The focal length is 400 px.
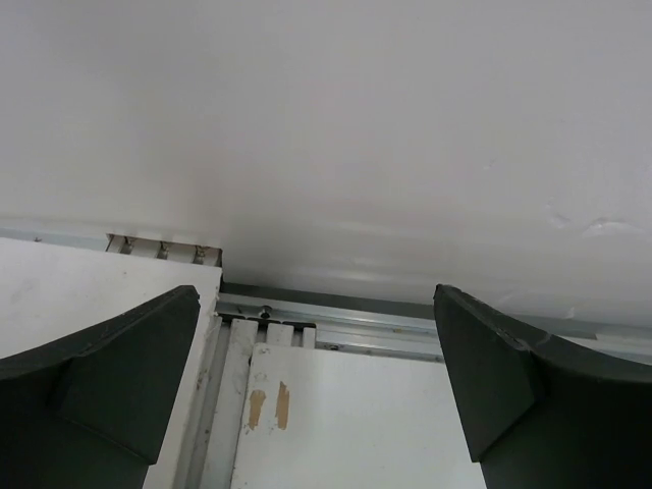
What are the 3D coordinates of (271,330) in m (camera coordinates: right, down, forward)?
(-0.046, 0.065, 0.323)

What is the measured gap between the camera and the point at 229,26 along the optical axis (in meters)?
0.195

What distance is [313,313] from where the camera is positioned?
1.197ft

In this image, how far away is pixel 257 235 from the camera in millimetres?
327

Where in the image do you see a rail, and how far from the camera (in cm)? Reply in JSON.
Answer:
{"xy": [346, 316], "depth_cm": 36.4}

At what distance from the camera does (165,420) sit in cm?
12.3

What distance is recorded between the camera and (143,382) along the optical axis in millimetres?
108

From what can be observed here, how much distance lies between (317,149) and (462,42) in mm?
102

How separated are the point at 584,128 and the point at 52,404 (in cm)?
28.2

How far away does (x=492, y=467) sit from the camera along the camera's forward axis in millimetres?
99

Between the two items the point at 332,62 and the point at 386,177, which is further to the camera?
the point at 386,177

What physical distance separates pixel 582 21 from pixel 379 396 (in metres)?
0.253

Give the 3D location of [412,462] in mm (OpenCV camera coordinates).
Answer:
(56, 142, 266)

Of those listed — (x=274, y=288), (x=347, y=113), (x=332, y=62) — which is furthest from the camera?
(x=274, y=288)

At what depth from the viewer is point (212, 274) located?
32.4 centimetres

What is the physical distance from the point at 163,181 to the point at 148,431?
8.22 inches

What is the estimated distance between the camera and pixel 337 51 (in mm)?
204

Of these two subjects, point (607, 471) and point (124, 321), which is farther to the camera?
point (124, 321)
